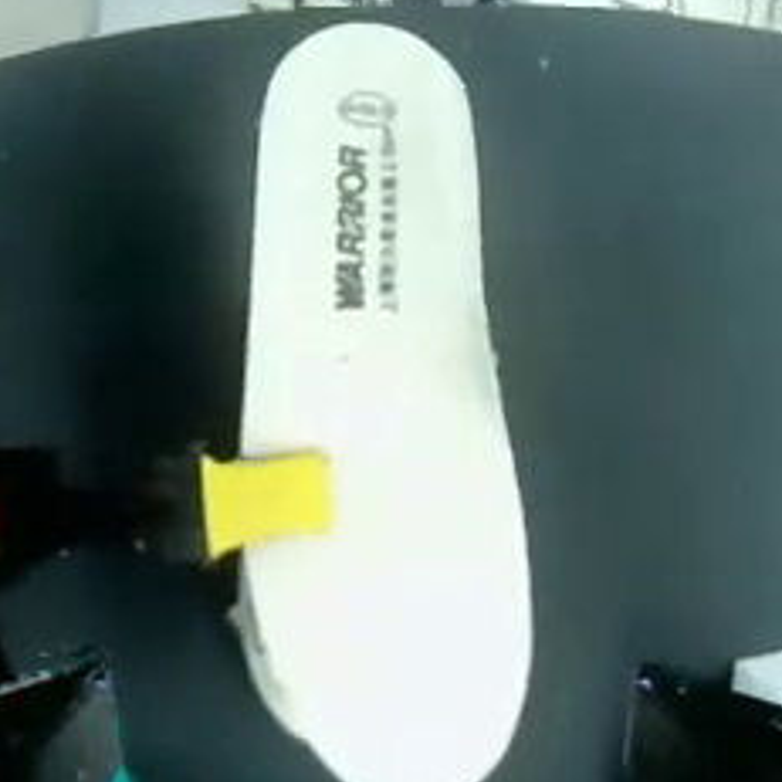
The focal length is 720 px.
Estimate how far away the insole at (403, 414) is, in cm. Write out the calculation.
Physical size ≈ 7.4 cm
Opposite edges: (245, 414), (502, 414)
Apparent size = 502 - 245 = 257 px
Distance = focal length · physical size / apparent size = 720 · 7.4 / 257 = 20.7 cm
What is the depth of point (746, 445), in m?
0.37
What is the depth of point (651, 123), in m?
0.34
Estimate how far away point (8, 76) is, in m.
0.34
